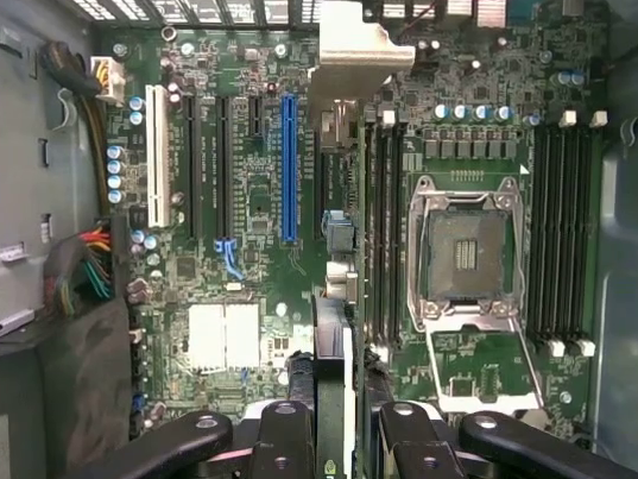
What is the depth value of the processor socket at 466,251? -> Somewhere near 30.8 cm.
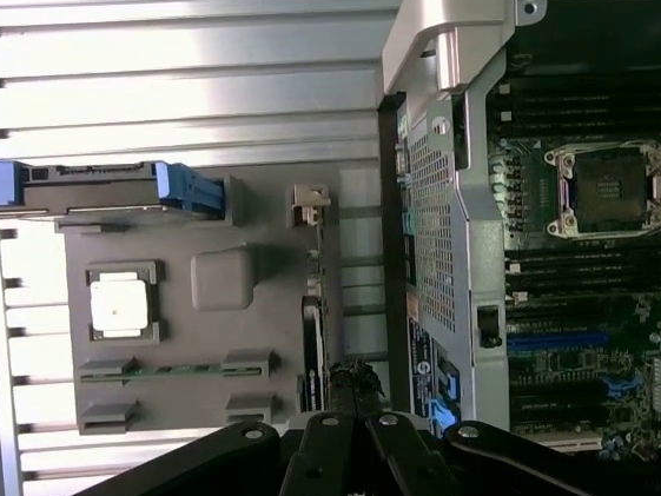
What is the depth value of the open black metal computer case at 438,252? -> Somewhere near 26.3 cm.
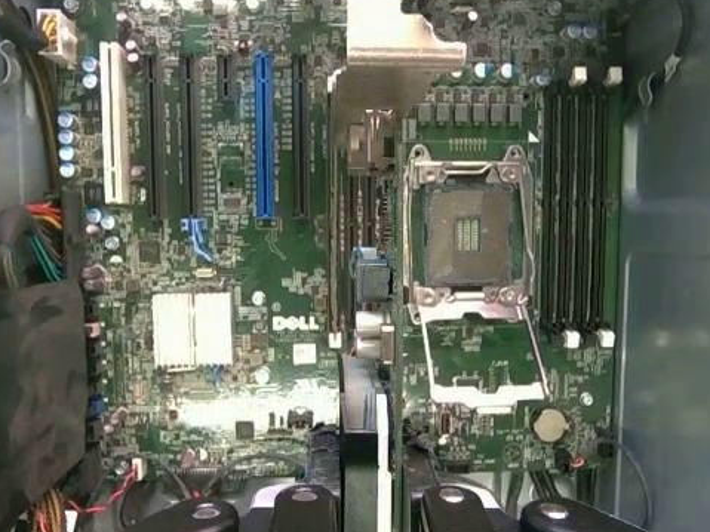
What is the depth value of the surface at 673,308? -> Somewhere near 29.6 cm.
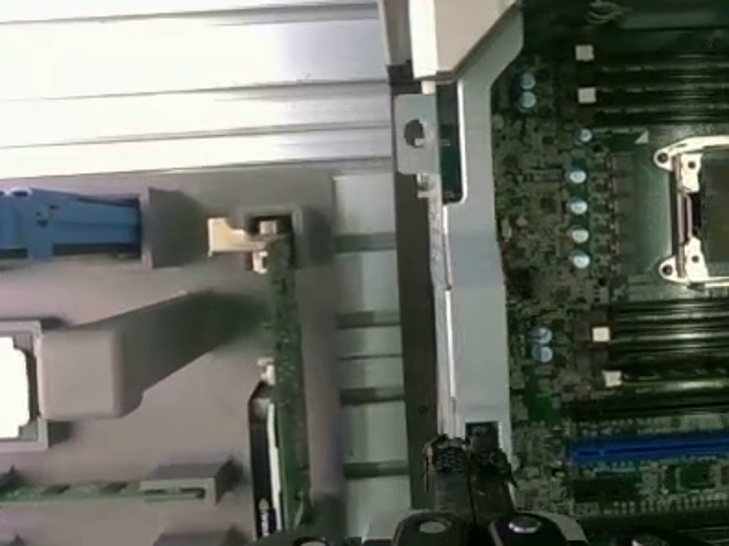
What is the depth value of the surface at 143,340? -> Somewhere near 26.1 cm.
